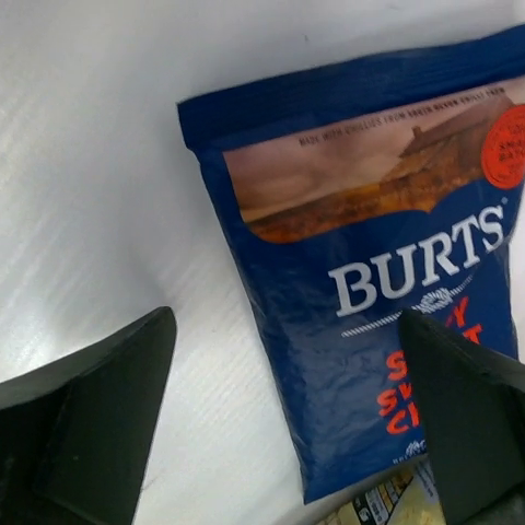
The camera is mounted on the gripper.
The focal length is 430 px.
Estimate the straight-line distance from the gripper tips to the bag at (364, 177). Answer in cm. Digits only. 5.6
